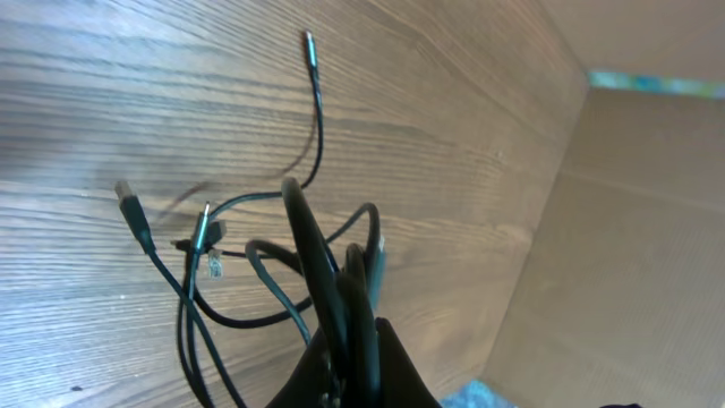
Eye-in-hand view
<question>From where the camera sits, does the spot at (x=688, y=177) lie nearer than the spot at (x=332, y=197)? Return a boolean.</question>
<answer>False</answer>
<question>Of the spot at (x=220, y=92) and the spot at (x=613, y=47), is the latter farther from the camera? Return a boolean.</question>
<answer>True</answer>
<question>Determine the distance from the spot at (x=613, y=47) to the spot at (x=688, y=177). (Unit: centimeters)</question>
<answer>~31.9 cm.</answer>
<question>what depth is the spot at (x=564, y=129) at
(Unit: centimeters)</question>
<answer>~84.3 cm.</answer>
<question>i need the depth for the spot at (x=172, y=384)
(Unit: centimeters)</question>
<answer>~34.3 cm.</answer>
<question>camera to the spot at (x=683, y=184) distance pls
(Unit: centimeters)</question>
<answer>~74.9 cm.</answer>
<question>Let me check the distance from the spot at (x=172, y=384) to the spot at (x=683, y=184). (Unit: centimeters)</question>
<answer>~95.5 cm.</answer>
<question>What is the true 3D distance from the spot at (x=564, y=129) to the spot at (x=220, y=92)? (Unit: centimeters)</question>
<answer>~80.4 cm.</answer>
